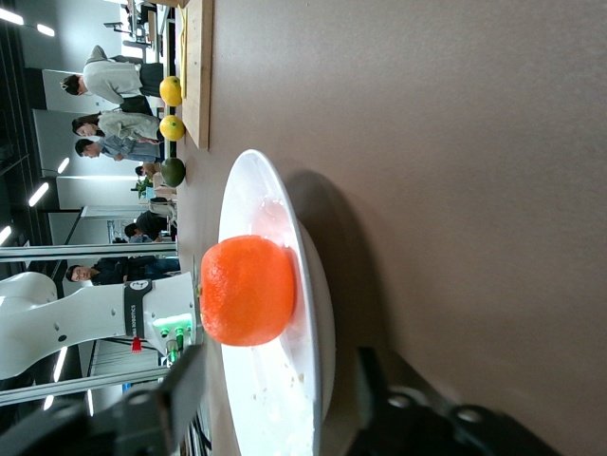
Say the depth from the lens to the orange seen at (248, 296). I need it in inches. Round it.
The distance from the camera to the orange seen at (248, 296) is 8 inches.
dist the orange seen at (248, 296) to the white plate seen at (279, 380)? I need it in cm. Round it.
The Euclidean distance from the orange seen at (248, 296) to the white plate seen at (279, 380) measures 8 centimetres.
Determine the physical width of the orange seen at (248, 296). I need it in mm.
A gripper closing on the orange seen at (248, 296) needs an opening of about 56 millimetres.
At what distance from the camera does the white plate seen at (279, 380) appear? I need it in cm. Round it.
Along the camera's viewing axis, the white plate seen at (279, 380) is 26 centimetres out.
